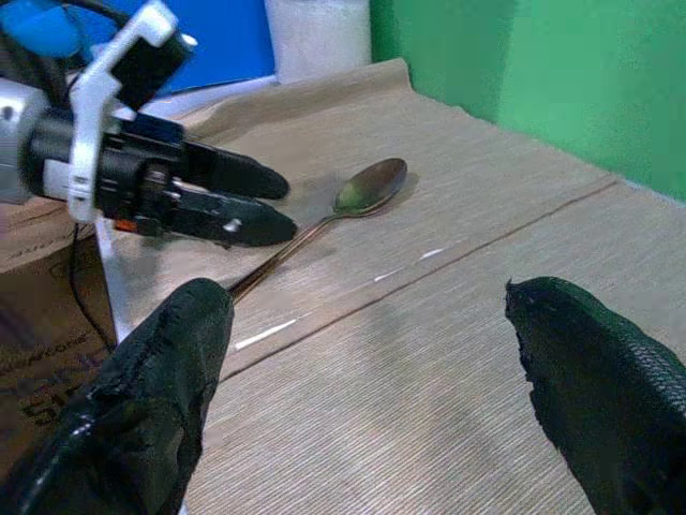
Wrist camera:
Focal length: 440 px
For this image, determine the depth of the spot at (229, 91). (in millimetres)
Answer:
505 millimetres
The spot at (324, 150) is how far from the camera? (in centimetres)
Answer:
36.4 centimetres
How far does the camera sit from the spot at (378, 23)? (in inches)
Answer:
18.6 inches
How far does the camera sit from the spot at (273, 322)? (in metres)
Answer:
0.223 metres
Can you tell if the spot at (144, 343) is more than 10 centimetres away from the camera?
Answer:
no
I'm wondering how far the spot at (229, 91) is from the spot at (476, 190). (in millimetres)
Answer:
337 millimetres
